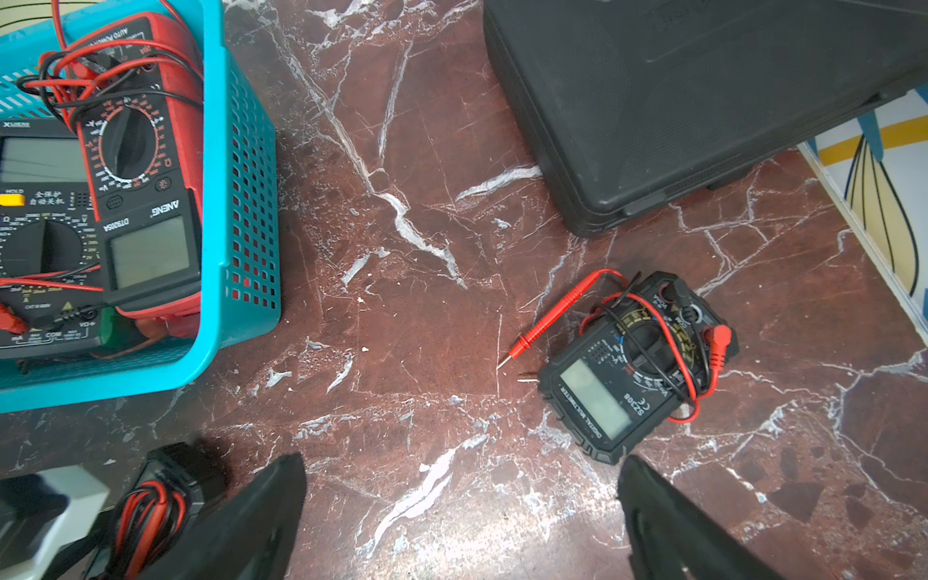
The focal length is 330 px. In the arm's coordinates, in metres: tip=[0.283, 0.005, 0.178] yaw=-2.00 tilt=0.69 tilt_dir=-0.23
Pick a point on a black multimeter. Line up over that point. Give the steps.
Black multimeter: at (604, 387)
Spot straight below the gripper: (490, 401)
Error right in the picture ≈ 0.075 m
Error up in the picture ≈ 0.014 m
Picture right, in the arm's axes = (cos(yaw), sin(yaw)) = (cos(-2.00), sin(-2.00)) = (-0.416, -0.909)
Picture up, in the arm's axes = (-sin(yaw), cos(yaw)) = (0.909, -0.416)
Move = error right × picture right + error up × picture up = 0.075 × (-0.416, -0.909) + 0.014 × (0.909, -0.416) = (-0.018, -0.074) m
Target = tip + move = (0.283, 0.005) + (-0.018, -0.074) = (0.265, -0.069) m
Distance to move = √((-0.018)² + (-0.074)²) = 0.076 m
Lined up before moving (within 0.02 m)? 0.076 ≥ 0.02, so no
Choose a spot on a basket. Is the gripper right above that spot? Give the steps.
Basket: at (239, 307)
Spot straight below the gripper: (490, 401)
Error right in the picture ≈ -0.167 m
Error up in the picture ≈ 0.061 m
Picture right, in the arm's axes = (cos(yaw), sin(yaw)) = (cos(-2.00), sin(-2.00)) = (-0.416, -0.909)
Picture up, in the arm's axes = (-sin(yaw), cos(yaw)) = (0.909, -0.416)
Move = error right × picture right + error up × picture up = -0.167 × (-0.416, -0.909) + 0.061 × (0.909, -0.416) = (0.125, 0.126) m
Target = tip + move = (0.283, 0.005) + (0.125, 0.126) = (0.408, 0.131) m
Distance to move = √(0.125² + 0.126²) = 0.177 m
Lined up (within 0.02 m)? 0.177 ≥ 0.02, so no
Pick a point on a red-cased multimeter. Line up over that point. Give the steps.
Red-cased multimeter: at (140, 134)
Spot straight below the gripper: (490, 401)
Error right in the picture ≈ -0.228 m
Error up in the picture ≈ 0.166 m
Picture right, in the arm's axes = (cos(yaw), sin(yaw)) = (cos(-2.00), sin(-2.00)) = (-0.416, -0.909)
Picture up, in the arm's axes = (-sin(yaw), cos(yaw)) = (0.909, -0.416)
Move = error right × picture right + error up × picture up = -0.228 × (-0.416, -0.909) + 0.166 × (0.909, -0.416) = (0.246, 0.138) m
Target = tip + move = (0.283, 0.005) + (0.246, 0.138) = (0.529, 0.143) m
Distance to move = √(0.246² + 0.138²) = 0.282 m
Lined up before moving (within 0.02 m)? 0.282 ≥ 0.02, so no
